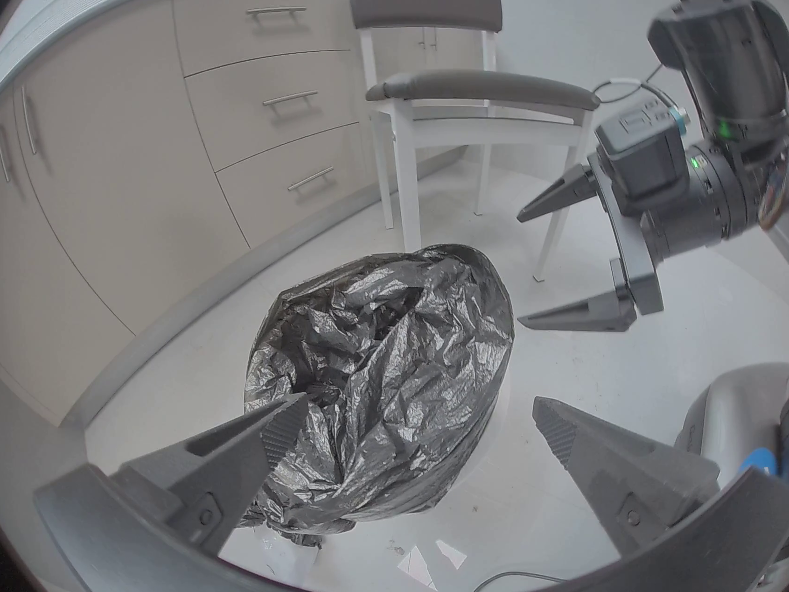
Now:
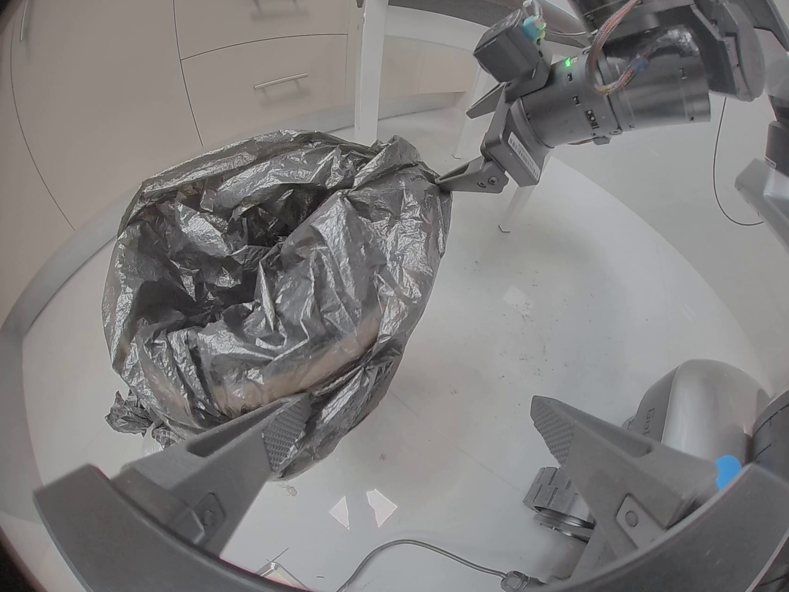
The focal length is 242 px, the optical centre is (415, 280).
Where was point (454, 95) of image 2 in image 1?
[459, 150]
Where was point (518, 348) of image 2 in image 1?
[574, 391]
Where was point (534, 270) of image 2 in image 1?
hidden
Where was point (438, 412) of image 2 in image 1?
[516, 462]
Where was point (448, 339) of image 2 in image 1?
[512, 396]
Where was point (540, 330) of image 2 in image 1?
[590, 369]
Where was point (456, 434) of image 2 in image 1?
[534, 478]
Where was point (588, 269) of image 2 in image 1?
hidden
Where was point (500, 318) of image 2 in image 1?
[554, 366]
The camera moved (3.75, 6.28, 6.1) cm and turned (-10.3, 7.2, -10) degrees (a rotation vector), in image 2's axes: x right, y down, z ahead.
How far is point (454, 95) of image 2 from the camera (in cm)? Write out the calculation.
Same point in image 1: (459, 150)
Lens distortion: too large to triangulate
Estimated depth: about 109.0 cm
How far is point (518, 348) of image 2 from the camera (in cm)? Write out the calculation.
Same point in image 1: (574, 391)
Lens distortion: too large to triangulate
Estimated depth: about 39.0 cm
